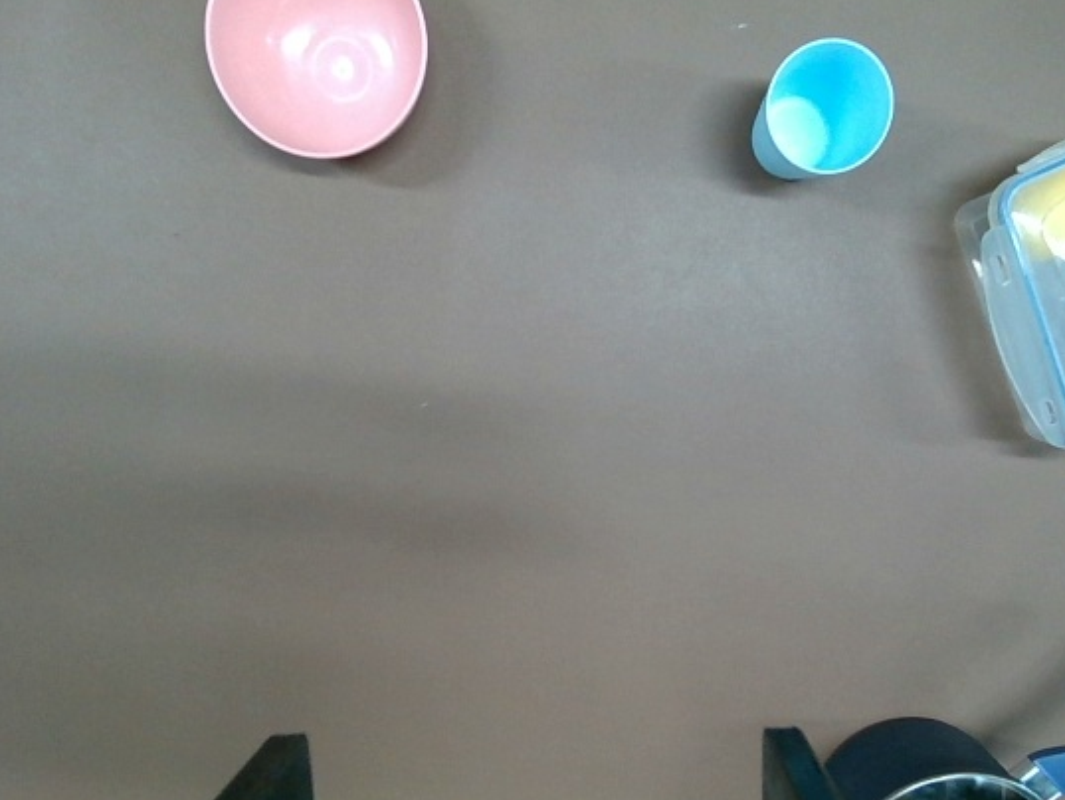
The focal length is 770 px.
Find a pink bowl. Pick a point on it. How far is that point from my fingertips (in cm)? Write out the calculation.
Where the fingertips would meet: pixel (540, 739), depth ≈ 16.4 cm
Pink bowl: pixel (319, 62), depth ≈ 50.4 cm
Ahead = object depth - fingertip depth = 50.4 - 16.4 = 34.0 cm
Right of the fingertips ≈ -16.9 cm
Down from the fingertips ≈ -32.4 cm
Total distance = sqrt(ahead^2 + right^2 + down^2) = sqrt(34.0^2 + (-16.9)^2 + (-32.4)^2) = 49.9 cm
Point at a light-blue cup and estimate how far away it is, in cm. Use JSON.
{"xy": [826, 115], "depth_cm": 51.6}
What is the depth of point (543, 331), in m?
0.548
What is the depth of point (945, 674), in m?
0.607
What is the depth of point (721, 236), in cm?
53.9
